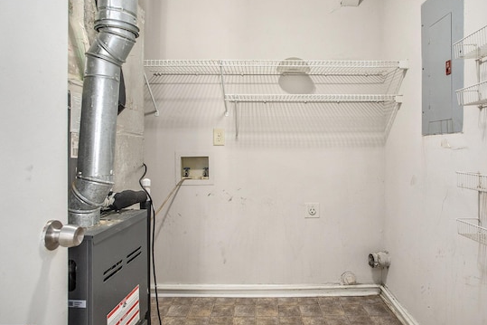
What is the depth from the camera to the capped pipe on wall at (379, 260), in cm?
207.6
